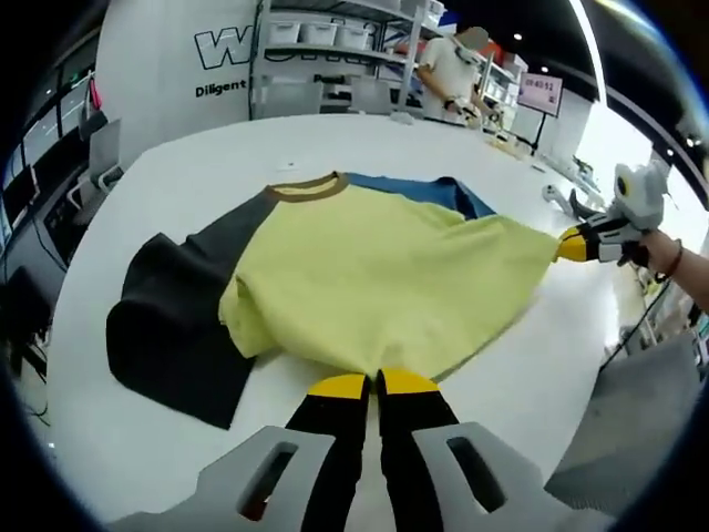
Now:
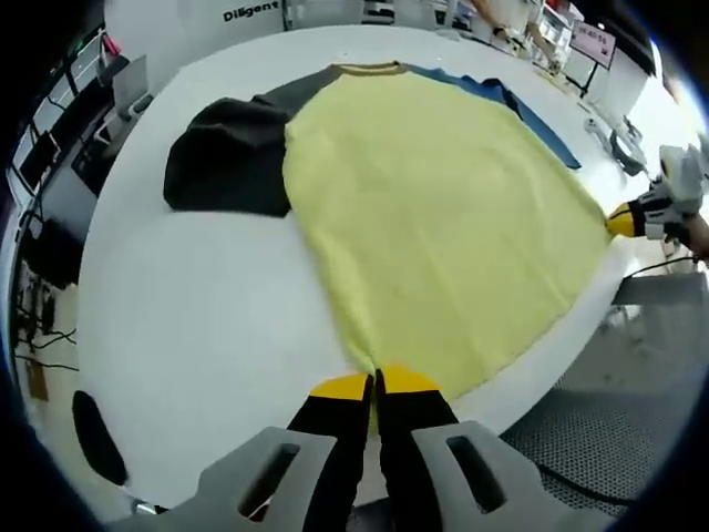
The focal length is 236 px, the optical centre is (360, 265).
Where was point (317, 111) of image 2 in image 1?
[248, 269]
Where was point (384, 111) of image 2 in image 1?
[321, 263]
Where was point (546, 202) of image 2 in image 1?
[507, 336]
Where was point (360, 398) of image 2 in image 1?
on the gripper
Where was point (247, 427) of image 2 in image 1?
out of view
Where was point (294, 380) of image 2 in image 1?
out of view
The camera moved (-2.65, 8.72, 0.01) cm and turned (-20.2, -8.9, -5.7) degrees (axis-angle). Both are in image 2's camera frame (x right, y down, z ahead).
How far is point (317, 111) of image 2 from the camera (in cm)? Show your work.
Match in image 1: (248, 269)
Lens distortion: too large to triangulate
Estimated depth ≈ 21.6 cm
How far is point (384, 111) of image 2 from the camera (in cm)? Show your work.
Match in image 1: (321, 263)
Lens distortion: too large to triangulate
Estimated depth ≈ 22.1 cm
